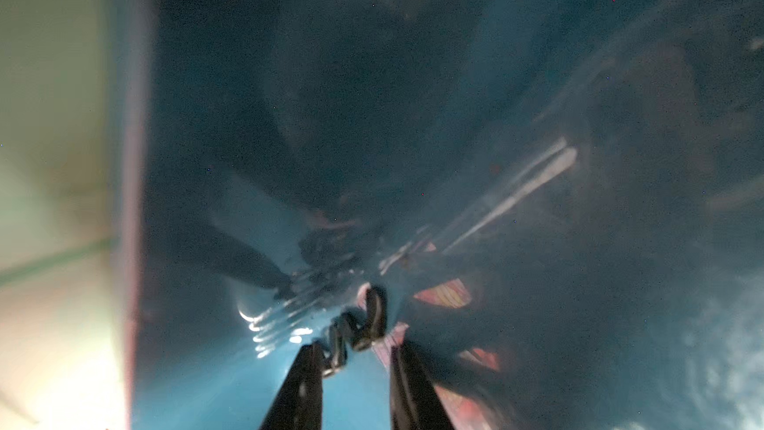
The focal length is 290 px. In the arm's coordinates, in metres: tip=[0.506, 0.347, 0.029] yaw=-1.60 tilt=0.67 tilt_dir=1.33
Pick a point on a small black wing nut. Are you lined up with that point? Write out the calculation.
Small black wing nut: pixel (352, 323)
Spot straight below the gripper: (379, 342)
Error right in the picture: about -0.012 m
Error up in the picture: about 0.001 m
Picture right, in the arm's axes = (cos(yaw), sin(yaw)) = (cos(-1.60), sin(-1.60)) = (-0.029, -1.000)
Picture up, in the arm's axes = (-sin(yaw), cos(yaw)) = (1.000, -0.029)
Move = error right * picture right + error up * picture up = -0.012 * (-0.029, -1.000) + 0.001 * (1.000, -0.029) = (0.001, 0.012) m
Target = tip + move = (0.506, 0.347) + (0.001, 0.012) = (0.507, 0.359) m
Distance to move = sqrt(0.001^2 + 0.012^2) = 0.012 m
Lined up (within 0.02 m)? 0.012 < 0.02, so yes
